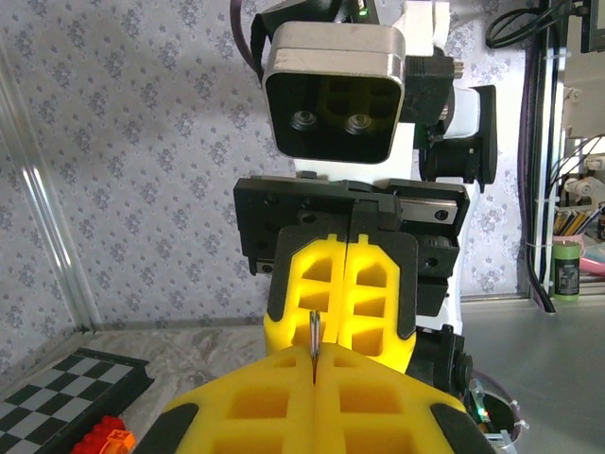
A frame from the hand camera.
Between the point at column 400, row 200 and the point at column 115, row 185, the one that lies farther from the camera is the point at column 115, row 185.
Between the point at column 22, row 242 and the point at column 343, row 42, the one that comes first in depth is the point at column 343, row 42.
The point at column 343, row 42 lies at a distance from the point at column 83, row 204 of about 88.4 centimeters.
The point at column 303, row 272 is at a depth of 13.6 centimeters.
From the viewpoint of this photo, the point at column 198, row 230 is 81.3 centimeters away.
